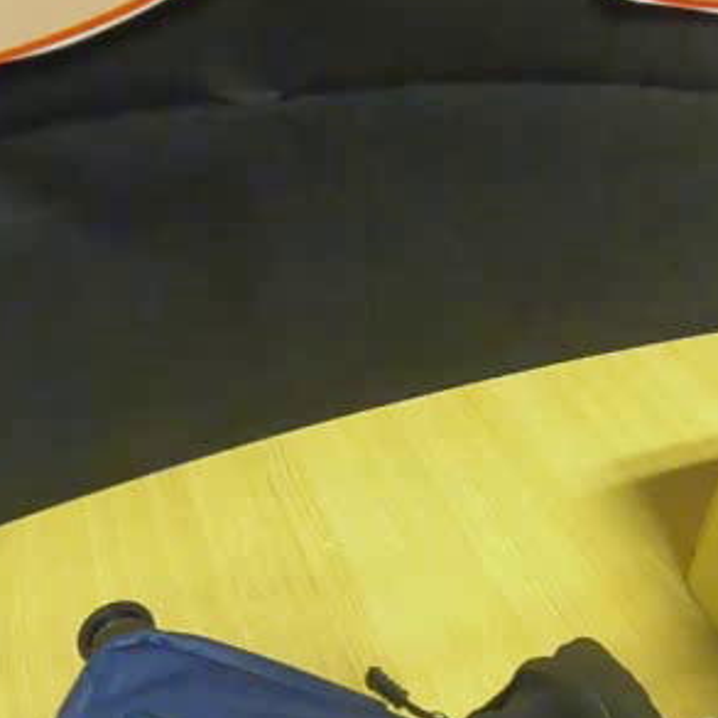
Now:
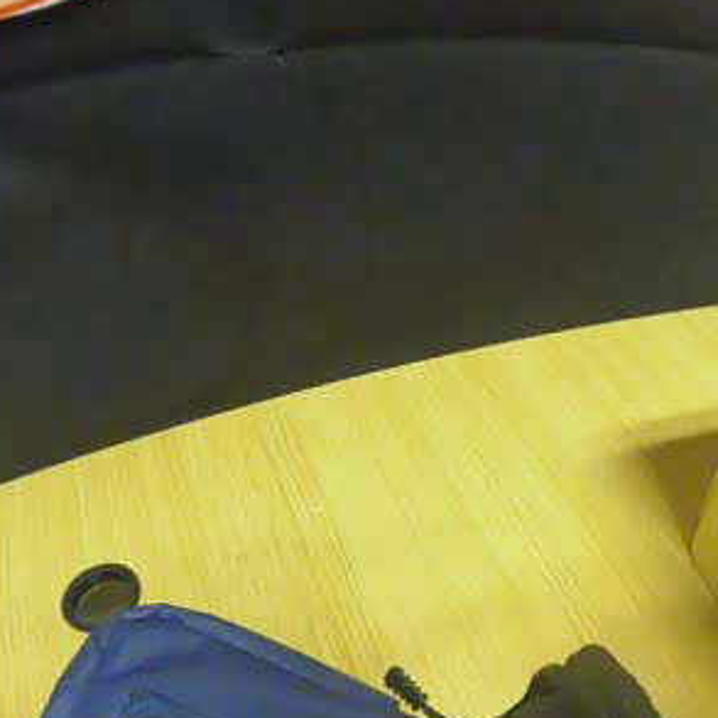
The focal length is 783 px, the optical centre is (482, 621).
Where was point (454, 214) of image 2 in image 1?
[452, 254]
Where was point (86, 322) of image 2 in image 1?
[96, 362]
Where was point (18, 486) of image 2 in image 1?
[29, 524]
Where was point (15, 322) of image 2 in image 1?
[26, 363]
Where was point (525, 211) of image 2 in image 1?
[521, 250]
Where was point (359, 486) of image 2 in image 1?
[363, 520]
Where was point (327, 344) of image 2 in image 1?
[329, 381]
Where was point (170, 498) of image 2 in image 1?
[179, 536]
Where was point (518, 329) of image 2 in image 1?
[514, 363]
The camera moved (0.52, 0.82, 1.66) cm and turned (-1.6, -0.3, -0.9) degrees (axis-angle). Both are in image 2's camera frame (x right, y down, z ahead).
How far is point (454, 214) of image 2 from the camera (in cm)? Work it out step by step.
Match in image 1: (452, 254)
Lens distortion: too large to triangulate
Estimated depth ≈ 44.0 cm
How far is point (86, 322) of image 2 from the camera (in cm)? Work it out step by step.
Match in image 1: (96, 362)
Lens distortion: too large to triangulate
Estimated depth ≈ 40.4 cm
